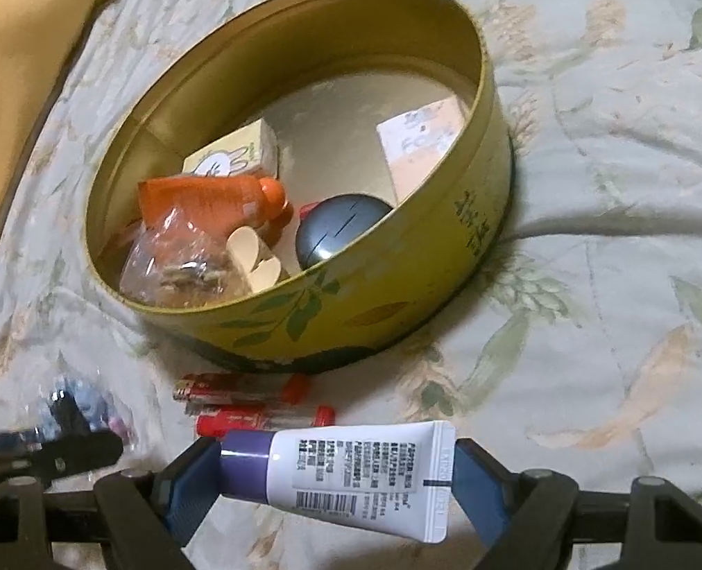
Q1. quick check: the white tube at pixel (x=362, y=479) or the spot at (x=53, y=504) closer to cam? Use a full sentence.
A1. Between the white tube at pixel (x=362, y=479) and the spot at (x=53, y=504), the lens is nearest to the spot at (x=53, y=504).

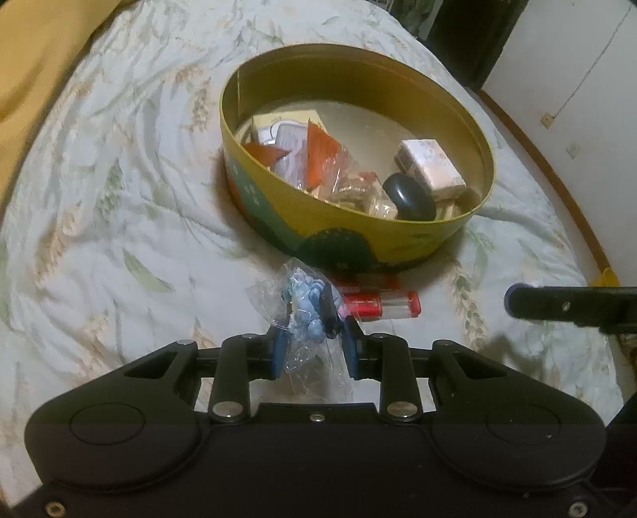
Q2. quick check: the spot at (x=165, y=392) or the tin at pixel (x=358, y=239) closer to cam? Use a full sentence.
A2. Between the spot at (x=165, y=392) and the tin at pixel (x=358, y=239), the lens is nearest to the spot at (x=165, y=392).

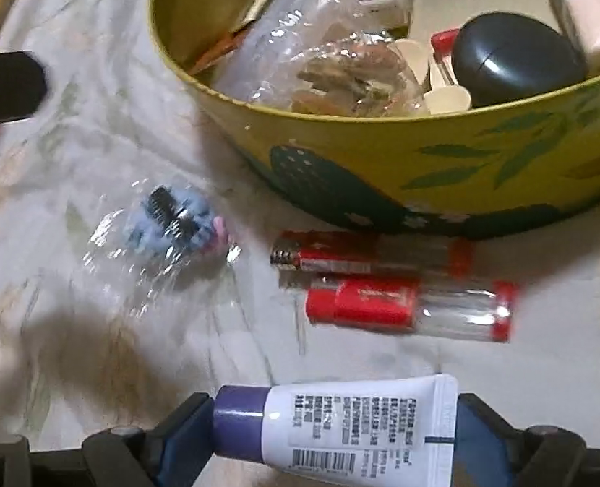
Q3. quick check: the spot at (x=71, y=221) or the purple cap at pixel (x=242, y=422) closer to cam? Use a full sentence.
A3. Between the spot at (x=71, y=221) and the purple cap at pixel (x=242, y=422), the lens is nearest to the purple cap at pixel (x=242, y=422).

